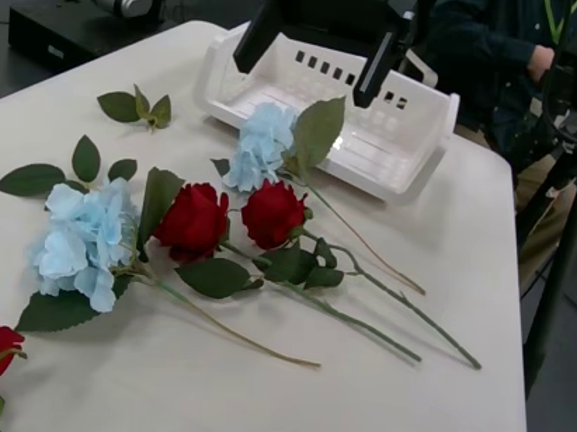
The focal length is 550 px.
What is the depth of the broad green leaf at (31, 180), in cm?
56.7
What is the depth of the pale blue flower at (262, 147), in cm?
71.1
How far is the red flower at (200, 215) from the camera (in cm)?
57.8
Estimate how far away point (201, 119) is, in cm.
84.6
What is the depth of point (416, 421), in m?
0.510
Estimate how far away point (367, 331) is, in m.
0.585
